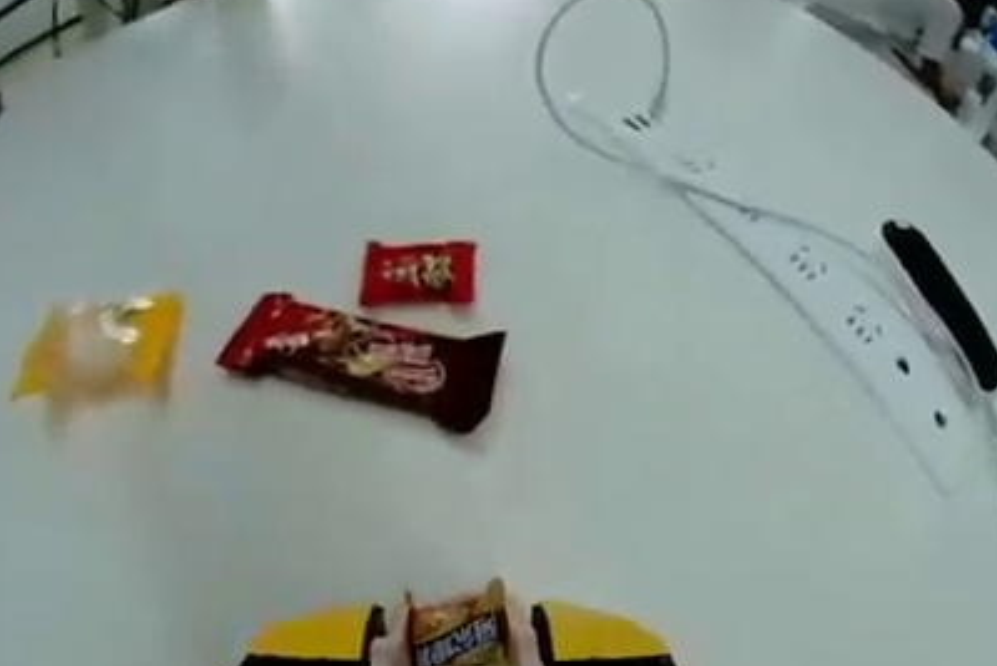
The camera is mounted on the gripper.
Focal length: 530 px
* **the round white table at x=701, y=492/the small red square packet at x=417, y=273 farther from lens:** The small red square packet.
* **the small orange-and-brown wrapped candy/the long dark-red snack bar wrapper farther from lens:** The long dark-red snack bar wrapper.
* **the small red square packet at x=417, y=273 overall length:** 42 mm.
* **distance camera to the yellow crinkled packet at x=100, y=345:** 167 mm.
